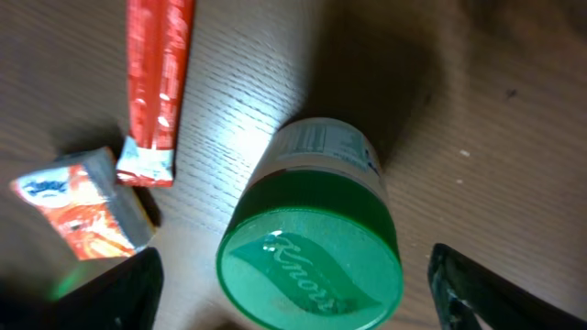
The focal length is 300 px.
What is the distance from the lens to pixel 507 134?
152 mm

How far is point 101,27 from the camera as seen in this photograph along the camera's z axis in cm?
15.6

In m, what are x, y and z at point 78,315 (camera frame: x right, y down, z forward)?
(-0.043, 0.031, 0.060)

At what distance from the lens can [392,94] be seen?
15.1 centimetres

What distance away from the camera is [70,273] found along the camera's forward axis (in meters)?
0.265

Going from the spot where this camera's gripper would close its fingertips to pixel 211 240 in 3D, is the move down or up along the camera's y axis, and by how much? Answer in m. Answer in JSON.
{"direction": "down", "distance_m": 0.022}

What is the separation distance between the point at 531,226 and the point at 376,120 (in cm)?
11.6

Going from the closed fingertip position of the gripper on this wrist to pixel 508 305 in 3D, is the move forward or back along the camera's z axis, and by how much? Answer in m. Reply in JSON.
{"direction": "back", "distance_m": 0.034}

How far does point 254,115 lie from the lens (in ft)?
0.549

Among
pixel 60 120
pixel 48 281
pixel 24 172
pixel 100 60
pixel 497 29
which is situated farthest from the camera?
pixel 48 281

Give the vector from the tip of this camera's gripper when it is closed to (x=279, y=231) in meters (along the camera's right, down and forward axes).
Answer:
(-0.003, -0.013, 0.000)

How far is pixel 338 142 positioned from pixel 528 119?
10.1 centimetres

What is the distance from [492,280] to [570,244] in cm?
16.3

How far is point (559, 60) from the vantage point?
133 mm

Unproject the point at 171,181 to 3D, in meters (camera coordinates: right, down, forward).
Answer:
(-0.078, 0.012, 0.195)

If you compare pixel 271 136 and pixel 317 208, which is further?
pixel 271 136

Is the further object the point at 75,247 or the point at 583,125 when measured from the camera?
the point at 75,247

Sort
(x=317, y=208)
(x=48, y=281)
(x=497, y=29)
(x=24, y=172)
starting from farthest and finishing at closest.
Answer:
1. (x=48, y=281)
2. (x=24, y=172)
3. (x=497, y=29)
4. (x=317, y=208)

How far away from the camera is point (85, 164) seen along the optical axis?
0.558 ft

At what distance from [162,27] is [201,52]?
0.068 ft

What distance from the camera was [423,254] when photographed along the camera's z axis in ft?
0.643

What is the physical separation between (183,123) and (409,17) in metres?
0.131

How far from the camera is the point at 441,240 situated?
0.619ft

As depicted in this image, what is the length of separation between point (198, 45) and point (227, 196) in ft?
0.309

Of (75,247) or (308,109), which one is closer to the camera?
(308,109)

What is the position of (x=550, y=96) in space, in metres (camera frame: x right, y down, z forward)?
(0.124, -0.032, 0.141)

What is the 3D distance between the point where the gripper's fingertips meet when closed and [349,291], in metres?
0.023
